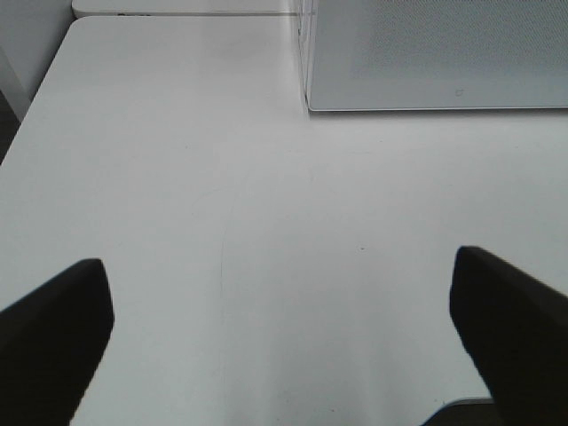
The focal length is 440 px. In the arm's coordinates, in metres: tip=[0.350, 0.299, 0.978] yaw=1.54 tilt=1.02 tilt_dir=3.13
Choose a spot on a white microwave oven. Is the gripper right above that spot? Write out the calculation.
White microwave oven: at (374, 53)
Spot straight below the gripper: below the image
Error right in the image ≈ 0.094 m
Error up in the image ≈ 0.350 m
Image right, in the arm's axes = (cos(yaw), sin(yaw)) = (cos(1.54), sin(1.54)) = (0.031, 1.000)
Image up, in the arm's axes = (-sin(yaw), cos(yaw)) = (-1.000, 0.031)
Move = error right × image right + error up × image up = 0.094 × (0.031, 1.000) + 0.350 × (-1.000, 0.031) = (-0.347, 0.105) m
New position = tip + move = (0.350, 0.299) + (-0.347, 0.105) = (0.003, 0.404) m
Distance to move = √((-0.347)² + 0.105²) = 0.363 m
Lined up (within 0.02 m)? 0.363 ≥ 0.02, so no
